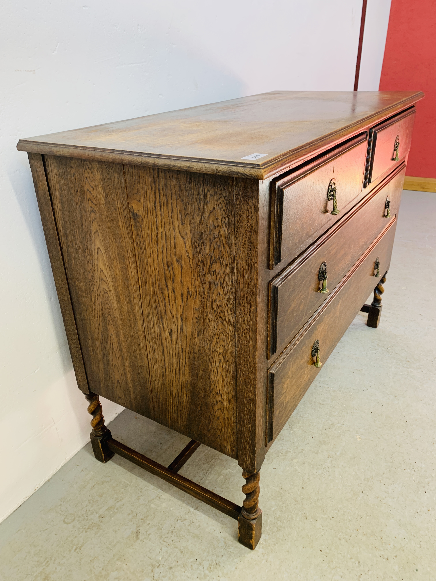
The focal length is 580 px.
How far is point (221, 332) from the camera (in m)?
1.119
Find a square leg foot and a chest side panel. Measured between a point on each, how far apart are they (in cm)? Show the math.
Square leg foot: at (249, 531), depth ≈ 130.1 cm
Chest side panel: at (188, 298), depth ≈ 113.0 cm
Offset in the image plane ≈ 53.9 cm
Depth offset = 130.1 - 113.0 = 17.1 cm
Total distance = √(offset in the image plane² + depth offset²) = √(53.9² + 17.1²) = 56.5 cm
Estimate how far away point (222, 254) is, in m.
1.046
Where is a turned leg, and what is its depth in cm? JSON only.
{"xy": [250, 512], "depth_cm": 128.3}
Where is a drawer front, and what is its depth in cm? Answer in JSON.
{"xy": [322, 331], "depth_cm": 141.2}
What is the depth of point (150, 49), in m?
1.500
